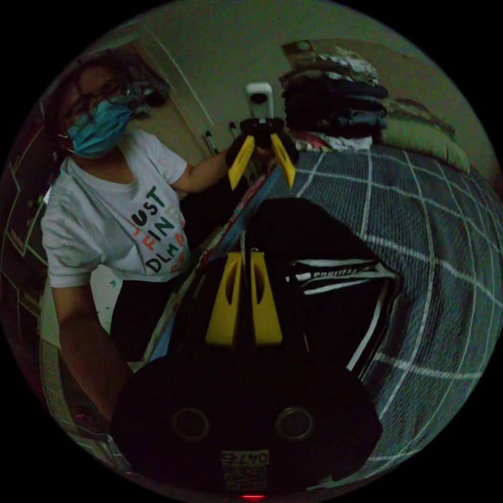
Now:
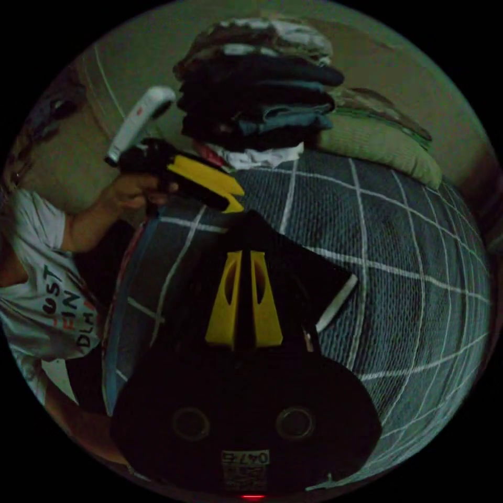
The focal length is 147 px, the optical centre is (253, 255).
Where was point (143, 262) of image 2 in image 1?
[267, 196]
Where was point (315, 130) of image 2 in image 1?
[377, 128]
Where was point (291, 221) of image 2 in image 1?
[376, 176]
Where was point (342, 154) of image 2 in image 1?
[398, 146]
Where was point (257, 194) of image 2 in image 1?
[350, 163]
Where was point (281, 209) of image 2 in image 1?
[368, 171]
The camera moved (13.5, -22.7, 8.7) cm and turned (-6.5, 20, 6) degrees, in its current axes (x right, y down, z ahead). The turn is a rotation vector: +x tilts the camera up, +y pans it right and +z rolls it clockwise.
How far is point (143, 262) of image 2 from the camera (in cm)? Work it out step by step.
Same point in image 1: (267, 196)
Lens distortion: too large to triangulate
Depth by eye ≈ 28.3 cm
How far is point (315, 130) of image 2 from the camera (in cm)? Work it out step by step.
Same point in image 1: (377, 128)
Lens distortion: too large to triangulate
Depth by eye ≈ 29.0 cm
